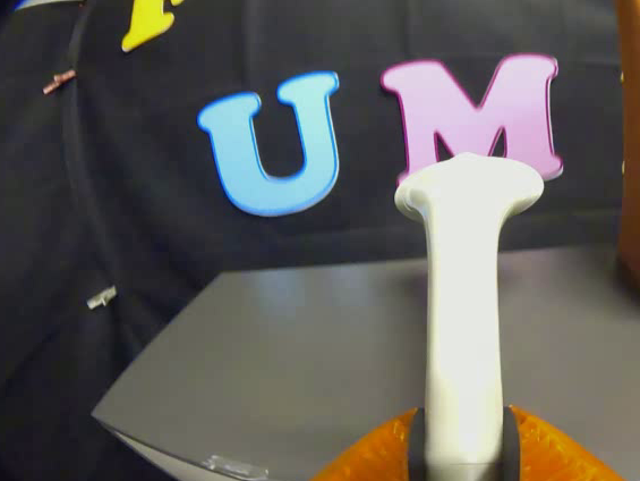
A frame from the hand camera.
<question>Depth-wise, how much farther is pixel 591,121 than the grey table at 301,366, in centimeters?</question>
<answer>approx. 30.9 centimeters</answer>
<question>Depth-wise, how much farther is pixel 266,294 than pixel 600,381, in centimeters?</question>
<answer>approx. 27.3 centimeters</answer>
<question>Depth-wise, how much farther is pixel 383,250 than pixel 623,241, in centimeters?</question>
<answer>approx. 57.0 centimeters</answer>
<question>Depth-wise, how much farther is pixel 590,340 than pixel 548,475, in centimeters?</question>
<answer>approx. 14.8 centimeters</answer>
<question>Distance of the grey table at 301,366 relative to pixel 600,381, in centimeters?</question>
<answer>approx. 23.4 centimeters</answer>
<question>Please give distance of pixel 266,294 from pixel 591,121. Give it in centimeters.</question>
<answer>approx. 75.4 centimeters</answer>
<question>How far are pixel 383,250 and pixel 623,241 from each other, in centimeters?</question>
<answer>approx. 59.0 centimeters</answer>
